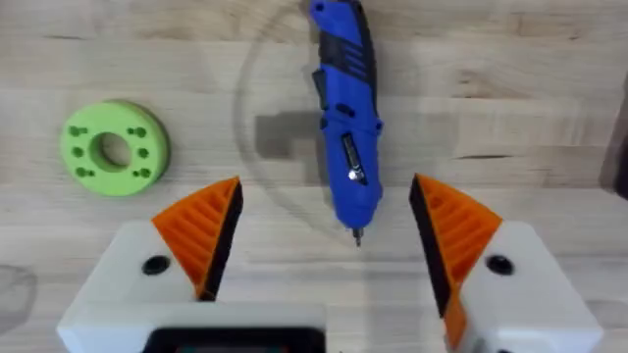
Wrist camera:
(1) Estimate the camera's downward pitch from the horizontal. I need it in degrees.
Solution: 71
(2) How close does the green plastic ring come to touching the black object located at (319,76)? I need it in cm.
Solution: 14.5
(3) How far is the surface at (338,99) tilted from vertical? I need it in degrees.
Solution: 71
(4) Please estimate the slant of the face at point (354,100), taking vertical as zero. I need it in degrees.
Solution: 83
